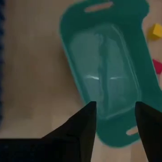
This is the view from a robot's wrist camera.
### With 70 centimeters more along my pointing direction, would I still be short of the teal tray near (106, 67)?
Nope

